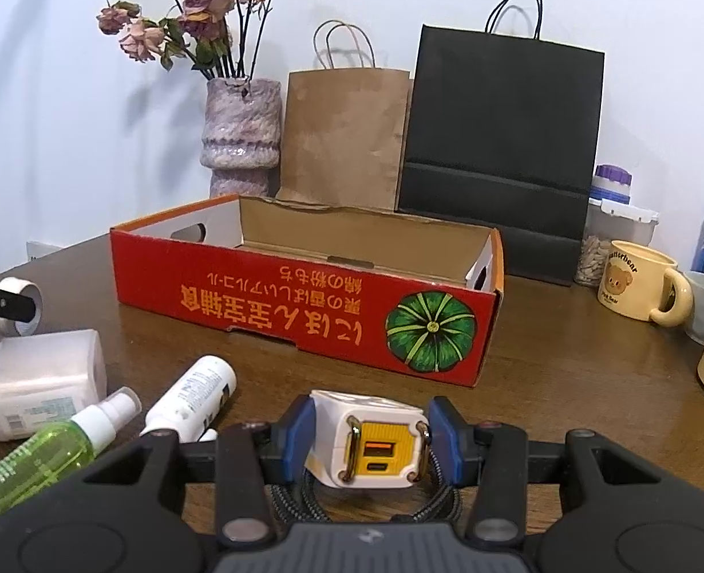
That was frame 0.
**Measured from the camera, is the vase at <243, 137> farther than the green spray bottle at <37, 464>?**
yes

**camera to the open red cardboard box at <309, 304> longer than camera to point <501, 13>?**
no

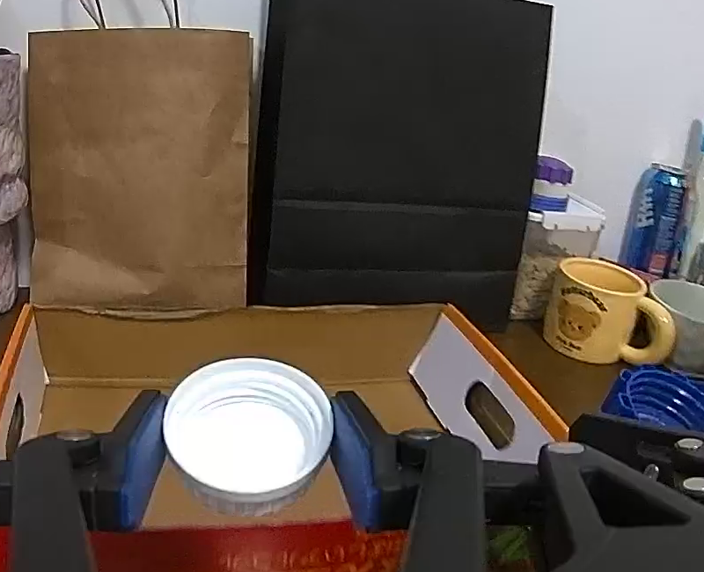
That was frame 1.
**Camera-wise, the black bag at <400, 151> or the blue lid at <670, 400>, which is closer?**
the blue lid

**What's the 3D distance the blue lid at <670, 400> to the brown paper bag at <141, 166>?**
48.0 centimetres

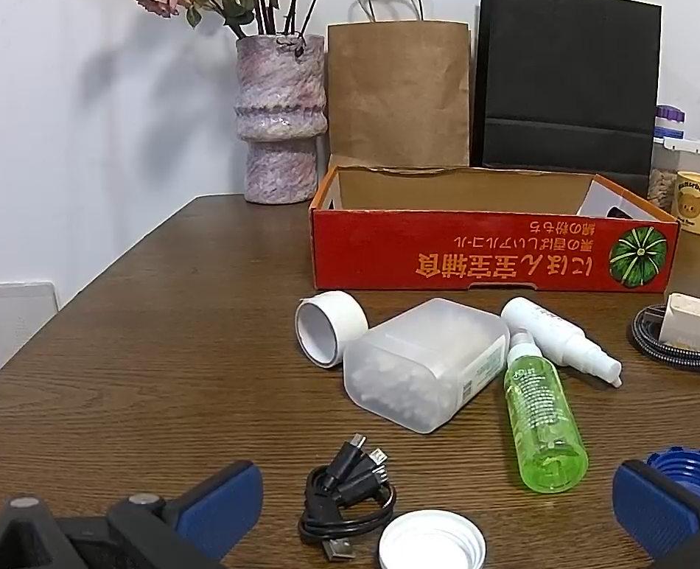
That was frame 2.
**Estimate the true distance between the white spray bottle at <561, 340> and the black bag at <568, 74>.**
50.3 centimetres

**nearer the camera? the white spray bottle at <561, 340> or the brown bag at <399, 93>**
the white spray bottle

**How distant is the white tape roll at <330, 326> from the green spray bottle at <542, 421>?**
15.3 centimetres

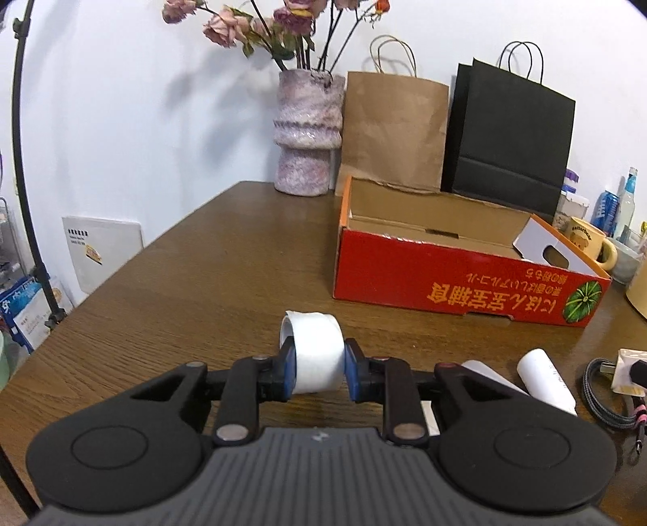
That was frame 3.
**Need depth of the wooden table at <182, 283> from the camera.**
27.5 centimetres

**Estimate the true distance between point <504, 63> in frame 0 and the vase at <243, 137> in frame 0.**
39.3 centimetres

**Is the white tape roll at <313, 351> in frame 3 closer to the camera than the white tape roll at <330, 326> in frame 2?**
yes

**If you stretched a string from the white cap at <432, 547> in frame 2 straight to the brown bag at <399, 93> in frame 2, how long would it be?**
67.3 centimetres

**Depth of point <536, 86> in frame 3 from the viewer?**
38.7 centimetres

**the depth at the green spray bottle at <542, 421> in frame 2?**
23.9 centimetres

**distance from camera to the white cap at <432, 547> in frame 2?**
19.3 centimetres

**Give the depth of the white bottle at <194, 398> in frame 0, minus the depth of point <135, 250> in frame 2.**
-40.1 centimetres

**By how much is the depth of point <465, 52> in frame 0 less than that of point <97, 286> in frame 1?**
8.6 centimetres

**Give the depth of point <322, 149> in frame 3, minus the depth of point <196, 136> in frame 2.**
-32.8 centimetres

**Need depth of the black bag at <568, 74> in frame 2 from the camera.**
67.6 centimetres

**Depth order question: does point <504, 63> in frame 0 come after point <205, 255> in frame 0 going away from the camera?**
yes

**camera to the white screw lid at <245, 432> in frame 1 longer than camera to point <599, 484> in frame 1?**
yes

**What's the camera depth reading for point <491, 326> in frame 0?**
26.3 centimetres

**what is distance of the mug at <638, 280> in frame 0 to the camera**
41.5 centimetres

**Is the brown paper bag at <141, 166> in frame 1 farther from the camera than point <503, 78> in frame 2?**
no

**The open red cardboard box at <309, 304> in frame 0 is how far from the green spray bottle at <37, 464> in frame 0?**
20.2 centimetres

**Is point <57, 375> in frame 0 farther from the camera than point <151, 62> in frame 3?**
no

